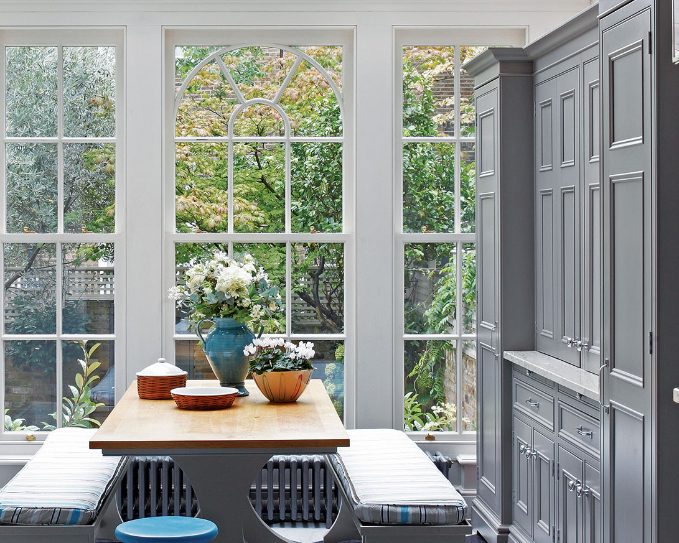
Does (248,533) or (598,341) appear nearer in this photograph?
(598,341)

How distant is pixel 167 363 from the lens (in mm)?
4783

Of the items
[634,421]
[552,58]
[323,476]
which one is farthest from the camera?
[323,476]

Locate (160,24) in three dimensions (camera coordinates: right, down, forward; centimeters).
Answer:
(-94, -130, 530)

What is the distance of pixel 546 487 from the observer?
435cm

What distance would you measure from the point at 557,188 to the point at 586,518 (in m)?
1.34

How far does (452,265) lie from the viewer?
562 centimetres

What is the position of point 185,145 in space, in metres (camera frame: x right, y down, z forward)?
(-0.83, -0.68, 5.46)

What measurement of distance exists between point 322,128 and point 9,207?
5.72ft

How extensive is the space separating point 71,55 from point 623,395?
3.40 m

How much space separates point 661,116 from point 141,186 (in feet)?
9.63

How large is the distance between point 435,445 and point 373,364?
55cm

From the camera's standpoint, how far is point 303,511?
5229mm

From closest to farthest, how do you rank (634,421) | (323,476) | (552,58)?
(634,421) < (552,58) < (323,476)

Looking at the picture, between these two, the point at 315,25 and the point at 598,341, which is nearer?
the point at 598,341

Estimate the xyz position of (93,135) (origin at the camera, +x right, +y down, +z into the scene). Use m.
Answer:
(-1.32, -0.73, 5.37)

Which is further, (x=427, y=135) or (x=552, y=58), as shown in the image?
(x=427, y=135)

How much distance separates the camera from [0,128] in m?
5.32

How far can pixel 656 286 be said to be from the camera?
318 centimetres

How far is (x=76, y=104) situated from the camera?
17.6 feet

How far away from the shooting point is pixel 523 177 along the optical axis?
4795 millimetres

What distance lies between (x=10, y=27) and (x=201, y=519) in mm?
3034

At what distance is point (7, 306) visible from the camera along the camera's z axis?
5.36m
